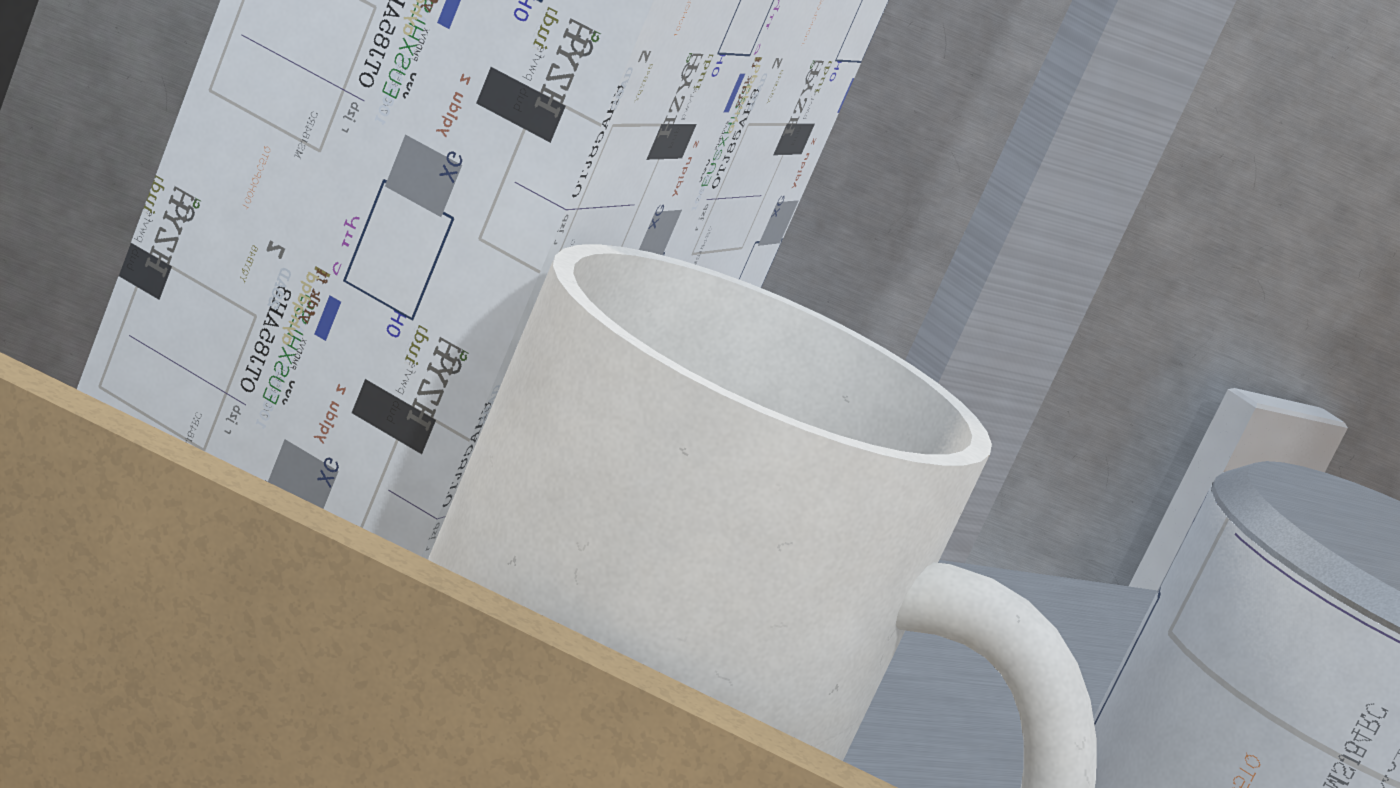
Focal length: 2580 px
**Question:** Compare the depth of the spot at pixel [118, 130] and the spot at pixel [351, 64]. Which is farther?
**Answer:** The spot at pixel [118, 130]

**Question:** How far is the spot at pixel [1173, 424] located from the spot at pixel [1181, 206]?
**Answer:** Approximately 9.5 in

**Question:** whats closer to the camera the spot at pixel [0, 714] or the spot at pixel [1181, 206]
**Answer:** The spot at pixel [0, 714]

